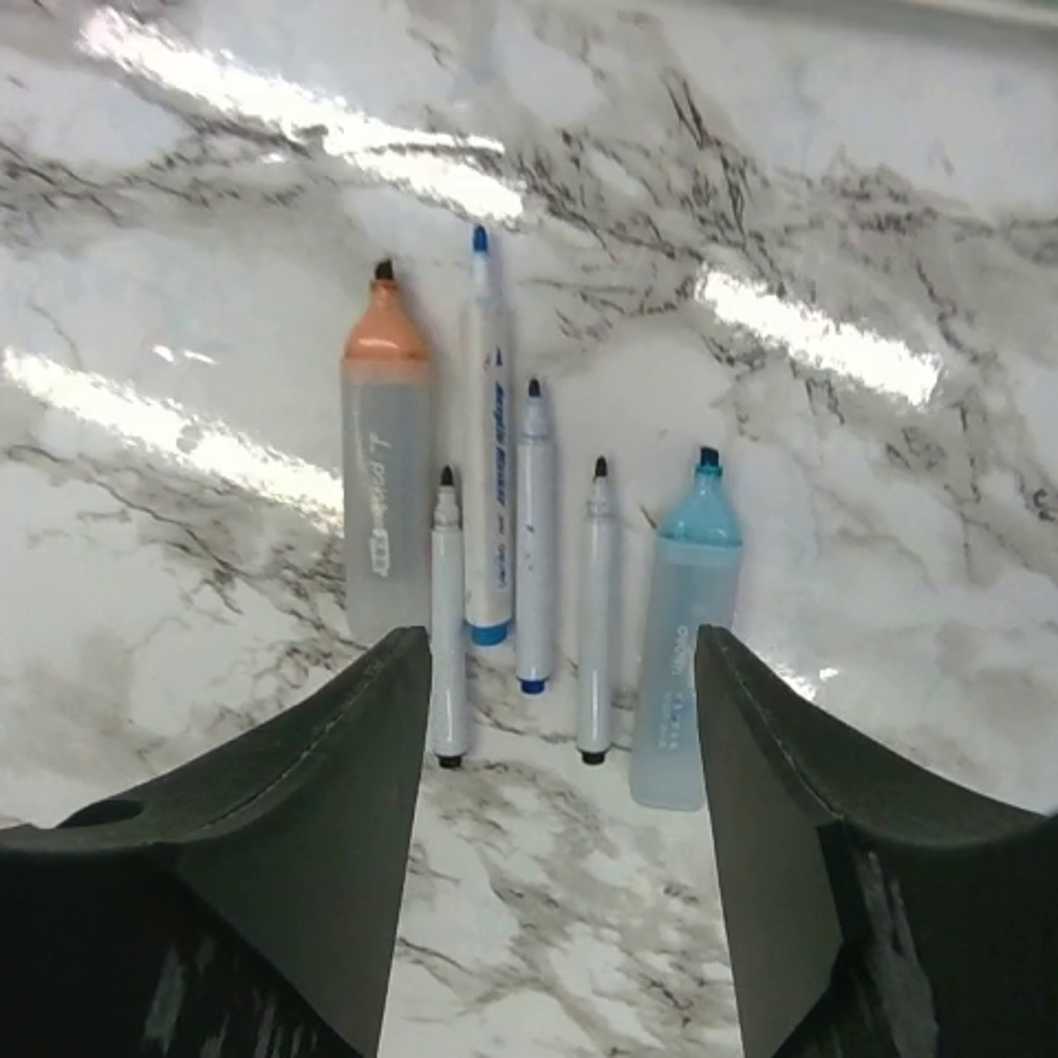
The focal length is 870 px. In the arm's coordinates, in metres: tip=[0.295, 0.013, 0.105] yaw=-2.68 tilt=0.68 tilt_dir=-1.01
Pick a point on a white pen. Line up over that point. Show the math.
White pen: at (598, 530)
Spot straight below the gripper: (601, 539)
Error right in the picture ~ -0.001 m
Error up in the picture ~ 0.003 m
Picture right, in the arm's axes = (cos(yaw), sin(yaw)) = (cos(-2.68), sin(-2.68)) = (-0.895, -0.445)
Picture up, in the arm's axes = (-sin(yaw), cos(yaw)) = (0.445, -0.895)
Move = error right * picture right + error up * picture up = -0.001 * (-0.895, -0.445) + 0.003 * (0.445, -0.895) = (0.002, -0.002) m
Goal = tip + move = (0.295, 0.013) + (0.002, -0.002) = (0.297, 0.011) m
Distance to move = sqrt(0.002**2 + (-0.002)**2) = 0.003 m
Lined up before moving (within 0.02 m)? 0.003 < 0.02, so yes
